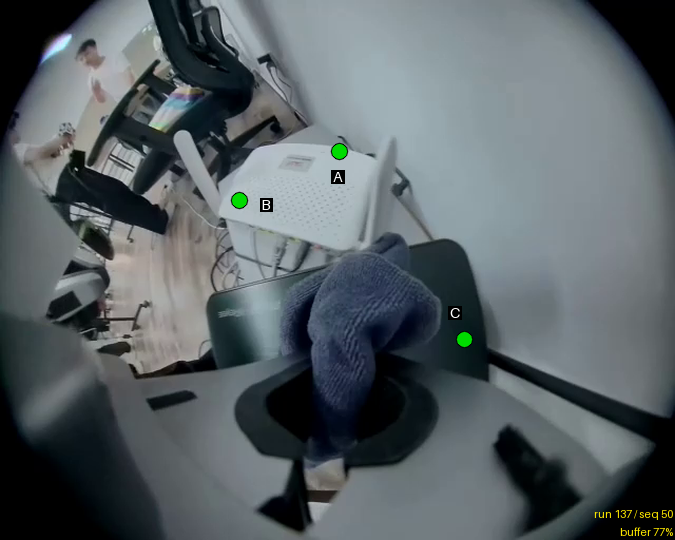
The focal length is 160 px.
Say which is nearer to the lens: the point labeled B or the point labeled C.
point labeled C

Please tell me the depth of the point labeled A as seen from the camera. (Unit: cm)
15.4

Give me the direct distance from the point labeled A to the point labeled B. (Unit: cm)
12.8

